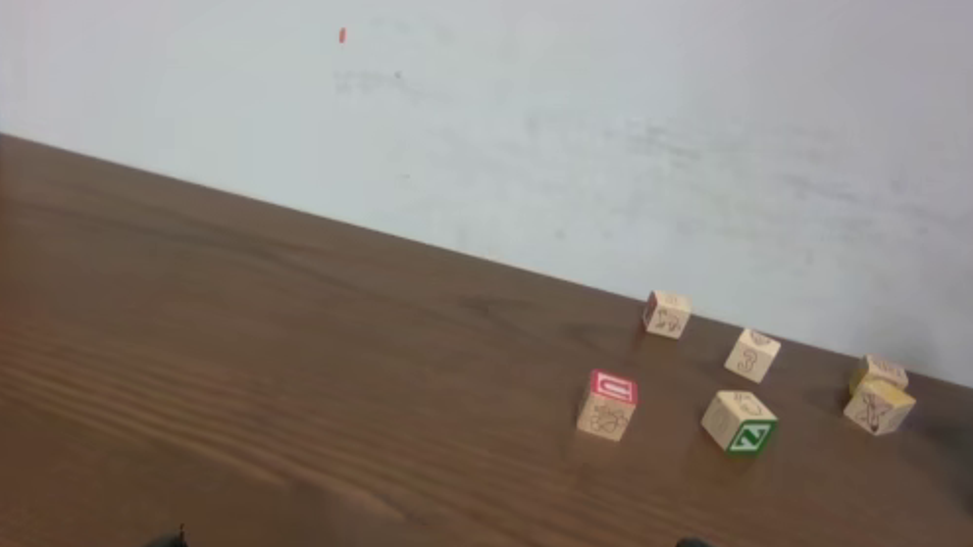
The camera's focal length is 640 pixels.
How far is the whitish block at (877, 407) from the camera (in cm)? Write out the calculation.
Physical size ≈ 3.8 cm
Opposite edges: (864, 428), (892, 386)
Apparent size = √((892 - 864)² + (428 - 386)²) = 50 px
Distance from the camera = focal length · physical size / apparent size = 640 · 3.8 / 50 = 48.6 cm
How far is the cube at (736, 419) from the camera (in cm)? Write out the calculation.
Physical size ≈ 4.8 cm
Opposite edges: (714, 397), (764, 447)
Apparent size = √((764 - 714)² + (447 - 397)²) = 71 px
Distance from the camera = focal length · physical size / apparent size = 640 · 4.8 / 71 = 43.3 cm
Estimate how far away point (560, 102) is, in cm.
53.8
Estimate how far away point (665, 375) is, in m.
0.502
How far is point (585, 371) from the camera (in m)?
0.483
